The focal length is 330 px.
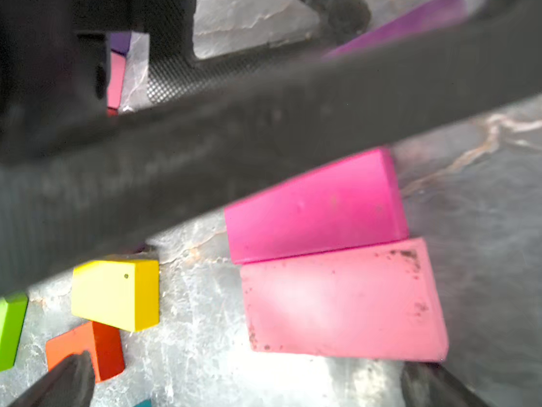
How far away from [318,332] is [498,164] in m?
0.07

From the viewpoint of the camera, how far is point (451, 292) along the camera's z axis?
0.10 meters

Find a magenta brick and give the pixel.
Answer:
[312,205]

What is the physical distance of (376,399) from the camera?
0.357 ft

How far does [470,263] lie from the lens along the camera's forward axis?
0.10 metres

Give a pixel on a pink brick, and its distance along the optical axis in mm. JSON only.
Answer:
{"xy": [342, 296], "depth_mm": 99}

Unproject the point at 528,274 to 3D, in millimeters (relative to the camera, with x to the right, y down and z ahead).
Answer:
(65, 17, 90)

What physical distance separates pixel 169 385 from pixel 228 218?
9.1cm

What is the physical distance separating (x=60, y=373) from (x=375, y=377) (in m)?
0.09

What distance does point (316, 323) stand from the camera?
0.10 meters

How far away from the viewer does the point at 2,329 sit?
24.5cm

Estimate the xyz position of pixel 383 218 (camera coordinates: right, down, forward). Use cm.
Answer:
(3.1, 0.4, 9.3)

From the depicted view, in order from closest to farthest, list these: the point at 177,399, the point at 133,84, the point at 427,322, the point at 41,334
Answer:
the point at 427,322 → the point at 177,399 → the point at 133,84 → the point at 41,334

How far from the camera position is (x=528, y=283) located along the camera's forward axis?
0.09 meters

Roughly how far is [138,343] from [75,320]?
0.07 metres

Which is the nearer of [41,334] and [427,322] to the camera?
[427,322]

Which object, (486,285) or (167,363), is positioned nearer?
(486,285)

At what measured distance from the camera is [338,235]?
0.327 ft

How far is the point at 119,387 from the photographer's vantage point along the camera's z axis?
7.14 inches
